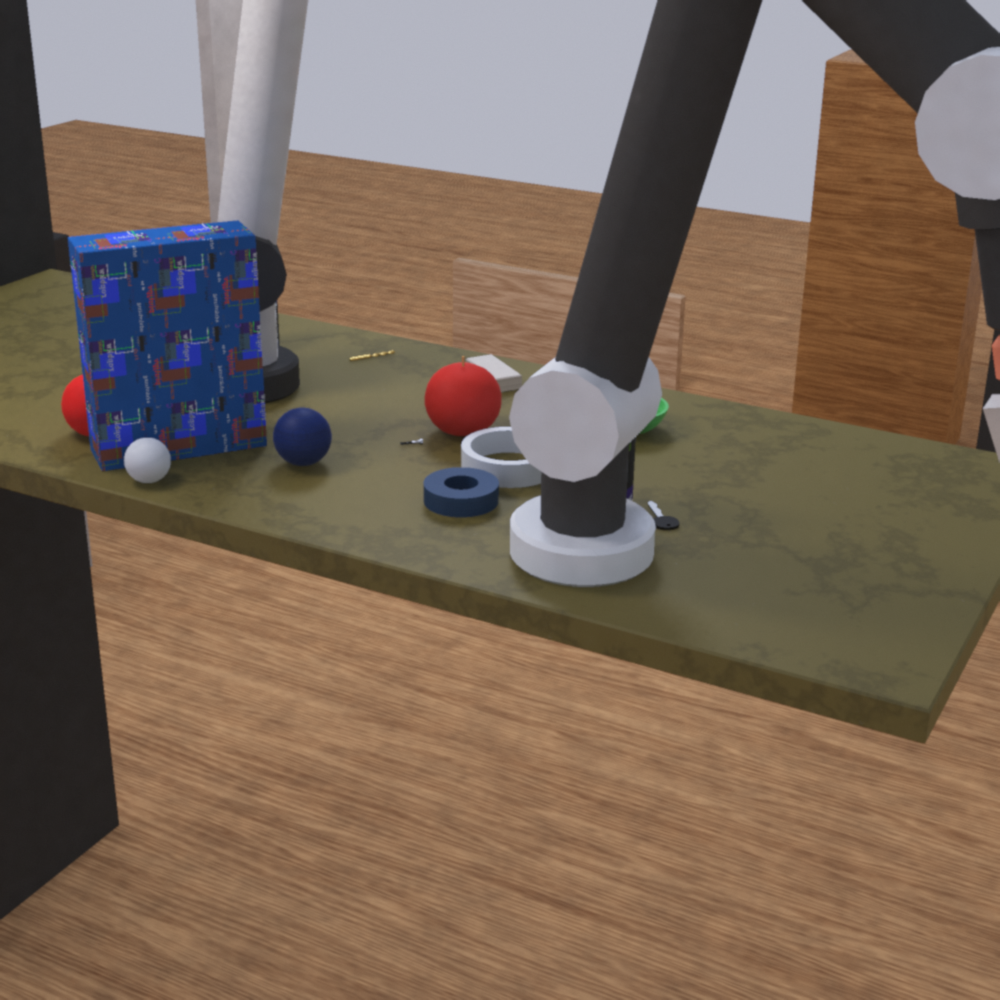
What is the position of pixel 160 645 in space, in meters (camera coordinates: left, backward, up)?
(0.654, -3.018, -0.280)

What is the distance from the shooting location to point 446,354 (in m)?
1.82

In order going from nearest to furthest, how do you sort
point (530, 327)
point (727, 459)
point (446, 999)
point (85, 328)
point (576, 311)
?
point (576, 311) → point (85, 328) → point (727, 459) → point (446, 999) → point (530, 327)

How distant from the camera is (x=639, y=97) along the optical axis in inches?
45.26

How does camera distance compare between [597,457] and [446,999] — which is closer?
[597,457]

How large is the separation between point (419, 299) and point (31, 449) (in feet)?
11.46

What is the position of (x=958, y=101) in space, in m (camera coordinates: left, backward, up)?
(-0.302, -1.032, 0.262)

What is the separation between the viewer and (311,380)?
68.35 inches

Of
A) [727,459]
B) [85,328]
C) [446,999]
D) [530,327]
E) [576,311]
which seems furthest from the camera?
[530,327]

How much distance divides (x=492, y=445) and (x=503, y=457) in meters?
0.02

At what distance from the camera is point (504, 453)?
5.112 ft

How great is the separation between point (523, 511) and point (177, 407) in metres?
0.38

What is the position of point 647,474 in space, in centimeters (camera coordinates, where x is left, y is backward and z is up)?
(-14.3, -151.6, 2.5)

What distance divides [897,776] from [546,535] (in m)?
1.54

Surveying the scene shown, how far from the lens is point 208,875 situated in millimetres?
2396

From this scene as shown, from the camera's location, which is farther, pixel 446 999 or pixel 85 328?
pixel 446 999

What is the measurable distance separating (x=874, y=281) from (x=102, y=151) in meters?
4.16

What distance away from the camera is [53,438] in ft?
5.18

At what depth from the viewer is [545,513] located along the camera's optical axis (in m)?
1.32

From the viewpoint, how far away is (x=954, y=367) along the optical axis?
3.75 m

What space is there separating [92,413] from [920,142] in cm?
82.4

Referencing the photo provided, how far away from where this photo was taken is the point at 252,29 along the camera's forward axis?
1535mm

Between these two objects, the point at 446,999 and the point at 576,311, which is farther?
the point at 446,999
